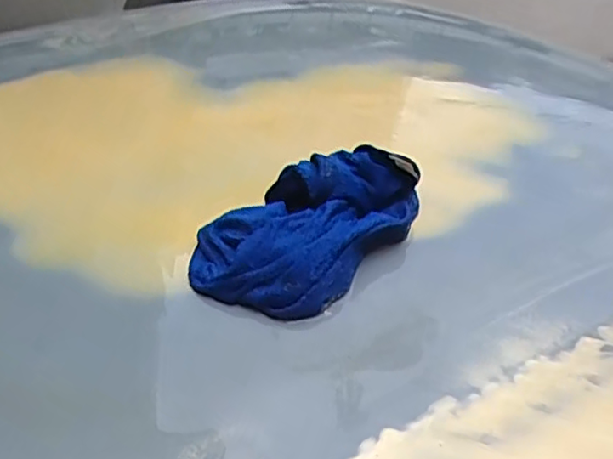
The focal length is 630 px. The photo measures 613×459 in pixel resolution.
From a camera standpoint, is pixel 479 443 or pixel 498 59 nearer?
pixel 479 443

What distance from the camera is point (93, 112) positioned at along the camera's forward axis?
0.71 metres

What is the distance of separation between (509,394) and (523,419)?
1.8cm

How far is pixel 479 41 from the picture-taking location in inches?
47.57

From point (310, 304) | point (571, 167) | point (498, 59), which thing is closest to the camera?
point (310, 304)

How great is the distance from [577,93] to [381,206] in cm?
70.4

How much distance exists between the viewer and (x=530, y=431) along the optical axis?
36.9 centimetres

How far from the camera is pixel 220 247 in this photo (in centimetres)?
49.7

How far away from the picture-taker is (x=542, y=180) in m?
0.59

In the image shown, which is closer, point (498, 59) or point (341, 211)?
point (341, 211)

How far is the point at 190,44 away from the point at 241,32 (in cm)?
15.6

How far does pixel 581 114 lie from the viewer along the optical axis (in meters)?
1.08

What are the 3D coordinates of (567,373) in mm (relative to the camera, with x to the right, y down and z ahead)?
(167, 92, 404)

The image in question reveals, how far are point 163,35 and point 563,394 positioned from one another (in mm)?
1509

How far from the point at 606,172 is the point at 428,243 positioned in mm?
227

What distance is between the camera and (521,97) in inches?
42.99

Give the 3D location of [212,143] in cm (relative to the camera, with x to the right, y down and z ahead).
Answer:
(-10.0, -9.2, 67.2)

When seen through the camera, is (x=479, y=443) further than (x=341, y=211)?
No

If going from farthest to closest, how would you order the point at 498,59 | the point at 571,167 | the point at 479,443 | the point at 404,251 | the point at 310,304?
the point at 498,59 > the point at 571,167 > the point at 404,251 > the point at 310,304 > the point at 479,443

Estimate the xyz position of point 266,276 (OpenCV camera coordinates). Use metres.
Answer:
(-0.029, 0.035, 0.461)

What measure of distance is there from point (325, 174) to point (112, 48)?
0.82 m

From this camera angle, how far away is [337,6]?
1487mm

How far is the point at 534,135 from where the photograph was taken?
0.68 m
